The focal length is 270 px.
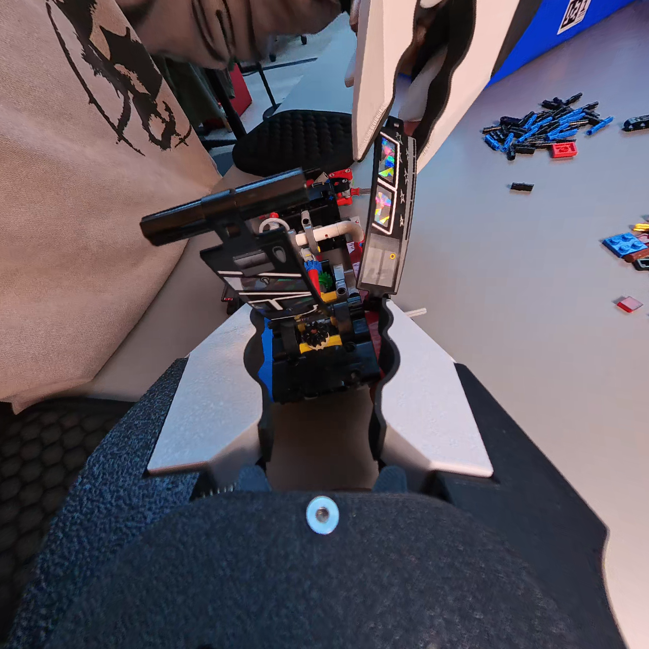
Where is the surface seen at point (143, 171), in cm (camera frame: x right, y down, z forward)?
(-17.5, -14.8, 26.3)

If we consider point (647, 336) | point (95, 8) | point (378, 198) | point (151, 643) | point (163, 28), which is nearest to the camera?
point (151, 643)

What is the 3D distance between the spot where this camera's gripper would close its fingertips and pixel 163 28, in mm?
359

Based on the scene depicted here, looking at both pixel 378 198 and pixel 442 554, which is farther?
pixel 378 198

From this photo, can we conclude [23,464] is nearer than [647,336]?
No

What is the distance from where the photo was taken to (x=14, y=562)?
15.7 centimetres

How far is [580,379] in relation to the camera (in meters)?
0.15

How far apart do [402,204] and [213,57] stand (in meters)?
0.34

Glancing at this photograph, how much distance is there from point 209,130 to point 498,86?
2475mm

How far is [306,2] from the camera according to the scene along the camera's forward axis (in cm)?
23.8

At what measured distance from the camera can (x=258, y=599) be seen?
0.132ft

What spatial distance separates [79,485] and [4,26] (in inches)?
11.77

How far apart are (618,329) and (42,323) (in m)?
0.38

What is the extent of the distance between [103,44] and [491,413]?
15.30 inches

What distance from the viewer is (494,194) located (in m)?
0.24

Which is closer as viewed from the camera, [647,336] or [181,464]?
[181,464]

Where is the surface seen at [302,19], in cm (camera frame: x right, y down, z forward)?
(-2.1, -28.4, 25.4)

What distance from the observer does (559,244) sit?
0.656 ft

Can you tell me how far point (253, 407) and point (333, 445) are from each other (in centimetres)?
10.9

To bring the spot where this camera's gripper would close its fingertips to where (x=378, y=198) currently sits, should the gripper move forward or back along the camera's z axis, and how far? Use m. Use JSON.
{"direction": "back", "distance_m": 0.020}

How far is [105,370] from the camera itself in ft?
0.80

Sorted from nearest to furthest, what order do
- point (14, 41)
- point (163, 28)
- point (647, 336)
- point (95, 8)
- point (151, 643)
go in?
1. point (151, 643)
2. point (647, 336)
3. point (14, 41)
4. point (95, 8)
5. point (163, 28)

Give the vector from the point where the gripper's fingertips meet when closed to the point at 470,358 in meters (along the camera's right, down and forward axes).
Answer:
(0.093, 0.036, 0.021)

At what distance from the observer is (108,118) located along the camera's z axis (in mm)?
235

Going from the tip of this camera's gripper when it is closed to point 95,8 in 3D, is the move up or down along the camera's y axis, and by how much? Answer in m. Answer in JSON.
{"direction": "up", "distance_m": 0.249}

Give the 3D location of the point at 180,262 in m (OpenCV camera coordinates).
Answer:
(-0.159, -0.068, 0.301)

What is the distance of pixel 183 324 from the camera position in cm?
25.1
